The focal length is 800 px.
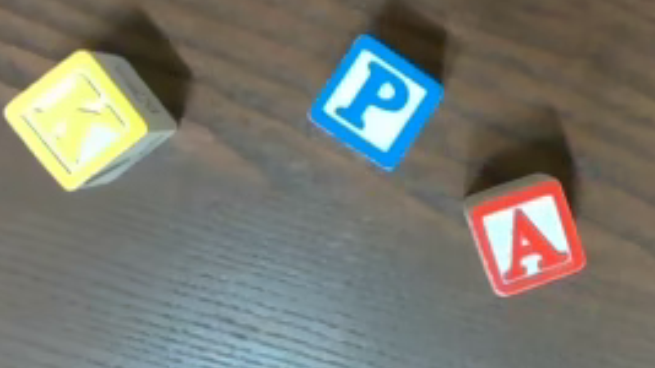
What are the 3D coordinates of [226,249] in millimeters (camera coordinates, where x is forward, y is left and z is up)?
(276, 31, -21)

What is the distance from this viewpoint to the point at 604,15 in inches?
10.09

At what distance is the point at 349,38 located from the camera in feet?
0.875

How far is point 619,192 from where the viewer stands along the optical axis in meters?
0.260

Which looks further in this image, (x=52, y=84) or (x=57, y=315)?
(x=57, y=315)

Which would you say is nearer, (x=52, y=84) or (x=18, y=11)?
(x=52, y=84)

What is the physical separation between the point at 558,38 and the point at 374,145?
7.6 cm

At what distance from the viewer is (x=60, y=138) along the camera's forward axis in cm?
24.7

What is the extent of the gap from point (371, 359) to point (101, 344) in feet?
0.291

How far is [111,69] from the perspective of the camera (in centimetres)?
25.1

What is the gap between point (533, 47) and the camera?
260 millimetres

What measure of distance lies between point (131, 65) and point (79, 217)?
0.053 meters

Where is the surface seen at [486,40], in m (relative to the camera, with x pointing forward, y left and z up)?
(0.262, -0.054, 0.048)

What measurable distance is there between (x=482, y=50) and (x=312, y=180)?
71 mm

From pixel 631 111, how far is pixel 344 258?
10.9 cm

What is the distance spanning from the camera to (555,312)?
26.6 cm

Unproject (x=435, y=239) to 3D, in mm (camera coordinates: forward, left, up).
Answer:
(268, -37, -19)

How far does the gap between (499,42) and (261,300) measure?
117 mm

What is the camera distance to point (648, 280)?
261 millimetres

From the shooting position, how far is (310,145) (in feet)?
0.889
